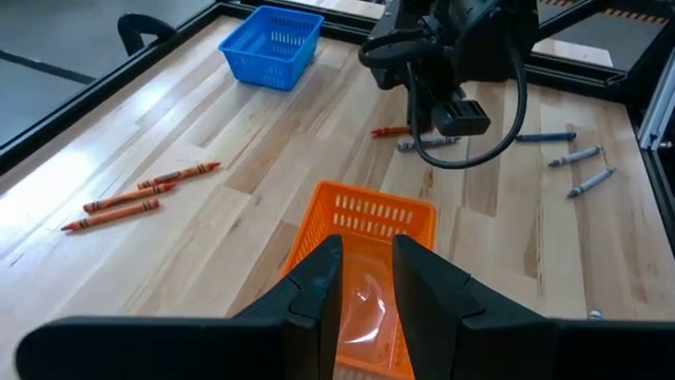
Of the bluish crayon at [592, 183] and the orange crayon at [107, 216], the object located closer to the end-effector's fingertips is the orange crayon.
direction to move the orange basket at [357, 212] to reach the orange crayon at [107, 216], left or right: left
